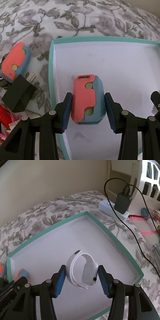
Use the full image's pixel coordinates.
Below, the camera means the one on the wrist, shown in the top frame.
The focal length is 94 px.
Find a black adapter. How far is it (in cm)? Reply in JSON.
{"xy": [18, 94], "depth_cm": 9.8}
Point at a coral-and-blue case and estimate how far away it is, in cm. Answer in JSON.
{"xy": [88, 99], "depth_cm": 10.7}
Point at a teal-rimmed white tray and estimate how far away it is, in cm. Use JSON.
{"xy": [103, 39], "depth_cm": 16.6}
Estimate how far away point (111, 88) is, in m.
0.16
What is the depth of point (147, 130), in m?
0.05
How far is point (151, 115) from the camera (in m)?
0.16
